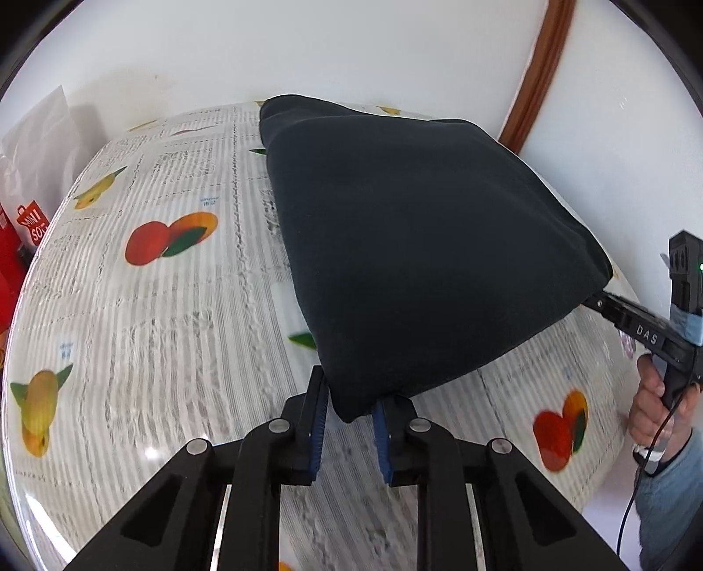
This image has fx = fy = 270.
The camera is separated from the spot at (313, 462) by 6.9 centimetres.
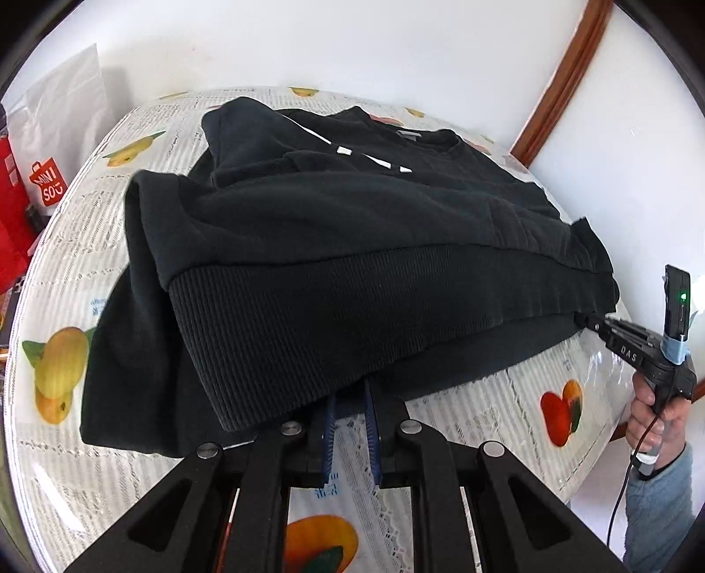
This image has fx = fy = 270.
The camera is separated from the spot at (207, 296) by 8.5 centimetres.
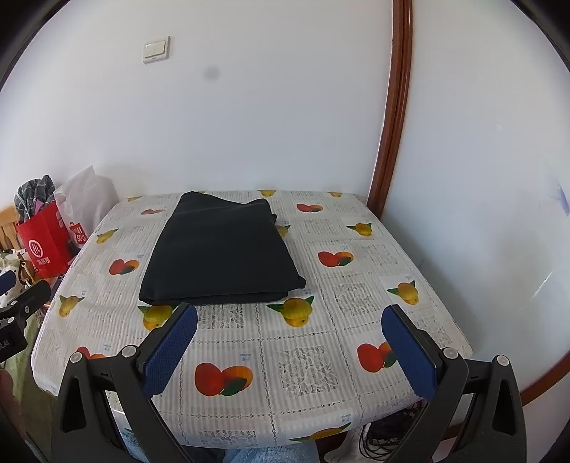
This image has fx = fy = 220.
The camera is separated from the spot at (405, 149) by 65.1 centimetres.
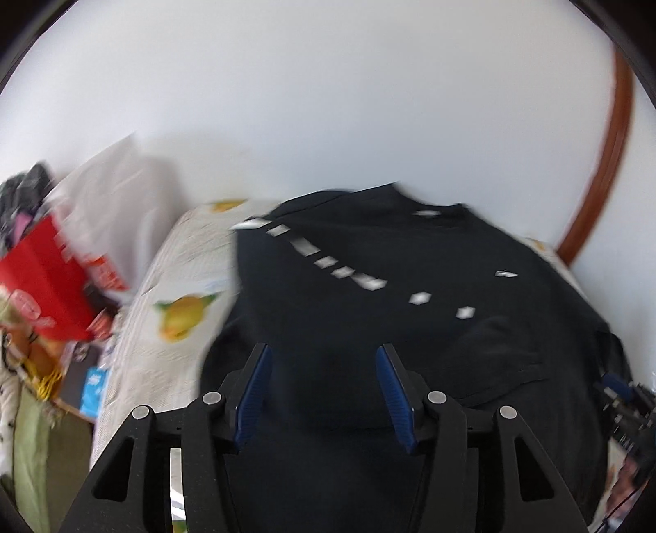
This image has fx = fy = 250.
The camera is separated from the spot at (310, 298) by 27.3 centimetres.
